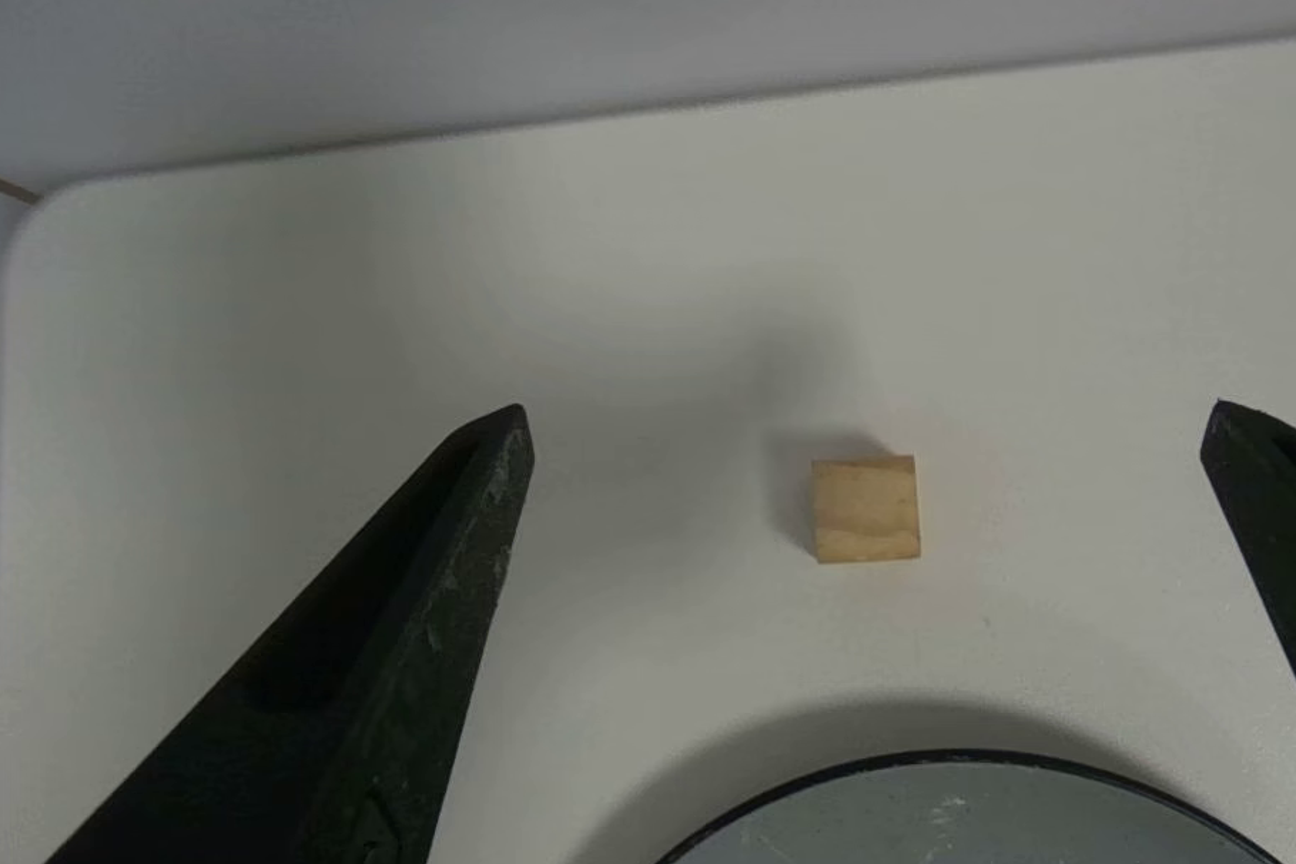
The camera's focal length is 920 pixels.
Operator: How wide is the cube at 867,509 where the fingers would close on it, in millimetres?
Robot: 27 millimetres
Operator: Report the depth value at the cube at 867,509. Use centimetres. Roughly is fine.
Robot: 23 centimetres
